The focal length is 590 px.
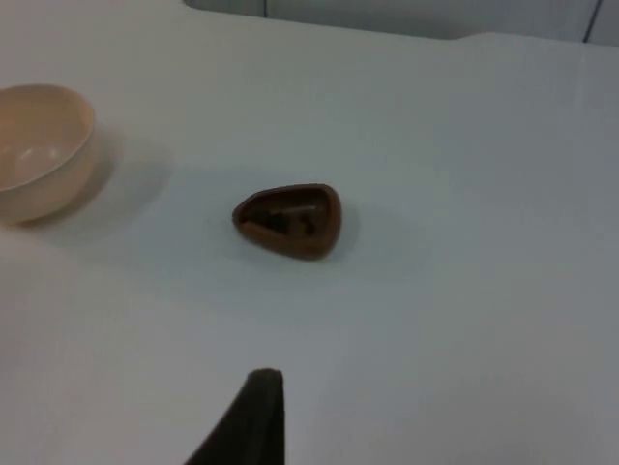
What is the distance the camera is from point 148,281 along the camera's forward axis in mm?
486

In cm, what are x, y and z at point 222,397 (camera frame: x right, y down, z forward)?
(-6.0, 10.4, 41.6)

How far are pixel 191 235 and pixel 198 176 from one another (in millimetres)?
76

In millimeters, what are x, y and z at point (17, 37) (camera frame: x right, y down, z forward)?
(-365, -266, 747)

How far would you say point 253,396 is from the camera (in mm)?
103

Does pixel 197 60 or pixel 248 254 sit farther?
pixel 197 60

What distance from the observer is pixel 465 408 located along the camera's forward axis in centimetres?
40.3

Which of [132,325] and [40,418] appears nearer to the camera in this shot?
[40,418]

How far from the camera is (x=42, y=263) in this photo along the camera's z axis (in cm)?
50.4

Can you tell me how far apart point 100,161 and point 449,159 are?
34.1cm

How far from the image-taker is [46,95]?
0.559m

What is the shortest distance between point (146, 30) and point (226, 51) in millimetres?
118

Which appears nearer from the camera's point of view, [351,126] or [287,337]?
[287,337]

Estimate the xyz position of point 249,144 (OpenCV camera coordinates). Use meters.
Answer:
(-0.060, -0.105, 0.594)

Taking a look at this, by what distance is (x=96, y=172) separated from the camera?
0.576 meters

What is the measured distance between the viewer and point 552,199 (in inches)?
20.73

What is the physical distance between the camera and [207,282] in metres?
0.483

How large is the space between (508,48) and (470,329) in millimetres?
394

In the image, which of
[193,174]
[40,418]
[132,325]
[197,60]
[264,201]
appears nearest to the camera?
[40,418]

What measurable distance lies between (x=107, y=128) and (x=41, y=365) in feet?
0.915

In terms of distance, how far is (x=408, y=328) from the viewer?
1.463ft

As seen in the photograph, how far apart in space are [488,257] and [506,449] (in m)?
0.162

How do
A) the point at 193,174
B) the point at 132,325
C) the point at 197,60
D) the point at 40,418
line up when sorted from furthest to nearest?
the point at 197,60, the point at 193,174, the point at 132,325, the point at 40,418
